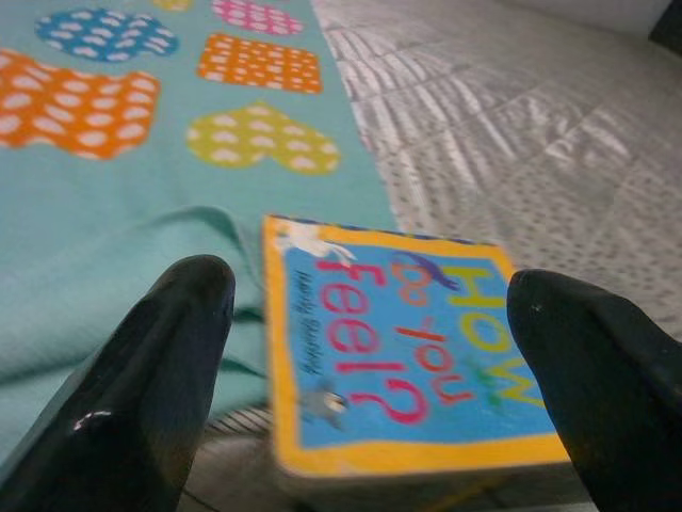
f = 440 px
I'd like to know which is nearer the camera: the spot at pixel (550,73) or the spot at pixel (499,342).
the spot at pixel (499,342)
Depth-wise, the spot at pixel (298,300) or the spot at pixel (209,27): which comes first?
the spot at pixel (298,300)
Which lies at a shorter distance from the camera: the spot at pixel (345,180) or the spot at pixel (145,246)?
the spot at pixel (145,246)
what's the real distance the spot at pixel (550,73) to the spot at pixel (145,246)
~861 mm
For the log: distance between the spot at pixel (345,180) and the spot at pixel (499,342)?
~179 mm
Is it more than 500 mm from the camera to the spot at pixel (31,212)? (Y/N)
N
